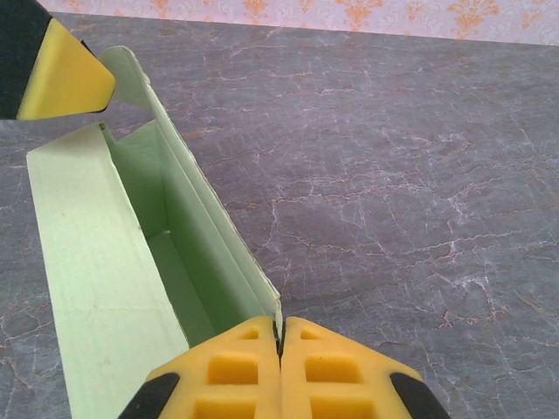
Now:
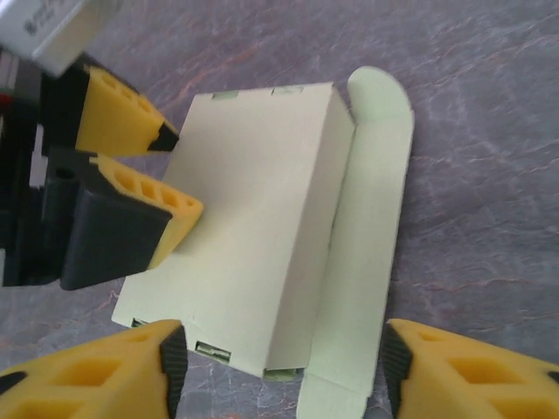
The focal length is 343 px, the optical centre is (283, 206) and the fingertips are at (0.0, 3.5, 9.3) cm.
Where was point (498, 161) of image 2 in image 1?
[385, 257]
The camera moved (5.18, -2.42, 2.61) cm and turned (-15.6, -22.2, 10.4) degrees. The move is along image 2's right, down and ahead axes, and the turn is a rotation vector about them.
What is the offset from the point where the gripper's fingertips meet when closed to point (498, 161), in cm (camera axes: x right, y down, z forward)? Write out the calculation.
Match in image 1: (385, 257)
Lens distortion: small
Without the rotation = (385, 257) rotated by (15.6, 22.2, -10.4) degrees = (560, 125)
Parallax in x = 560 - 498 = 62 px
Pixels from centre = 560 - 283 = 277 px
Depth = (focal length * move right - pixels from centre * move ahead) / parallax = (343 * 5.18 - 277 * 2.61) / 62 = (1776.74 - 722.97) / 62 = 1053.77 / 62 = 17.0 cm
Right of the camera ≈ 10.8 cm
Down from the camera ≈ -2.3 cm
Offset = (right, down, depth) - fingertips = (10.8, -2.3, 17.0) - (0.0, 3.5, 9.3) = (10.8, -5.8, 7.7) cm
Would the fingertips close on that exact spot? no
